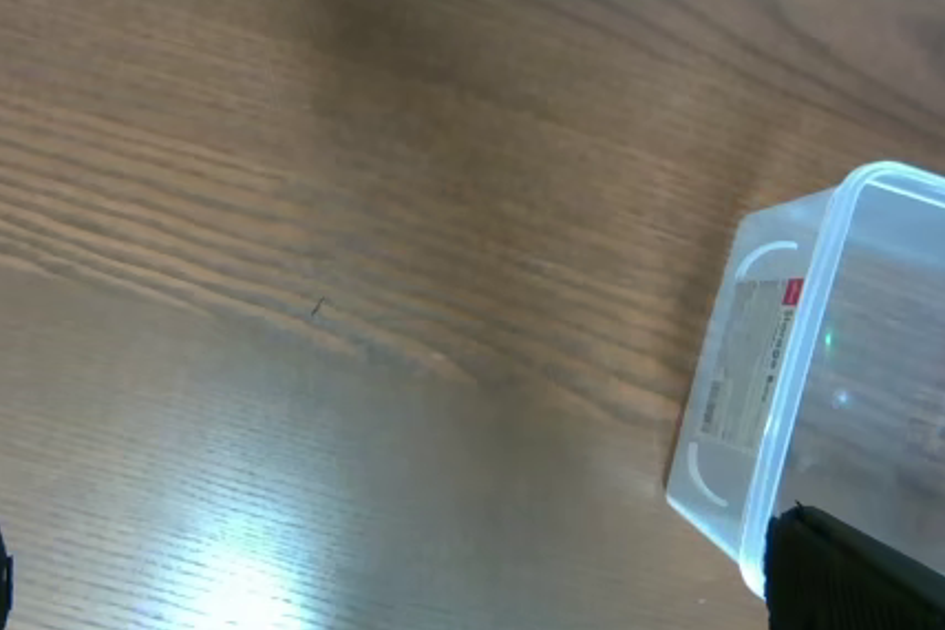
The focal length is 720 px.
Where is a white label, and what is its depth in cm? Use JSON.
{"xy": [767, 297], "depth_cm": 32.5}
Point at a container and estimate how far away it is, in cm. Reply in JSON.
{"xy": [899, 405], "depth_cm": 39.5}
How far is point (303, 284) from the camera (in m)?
0.360
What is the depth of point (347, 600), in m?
0.362
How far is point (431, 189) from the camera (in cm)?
36.7
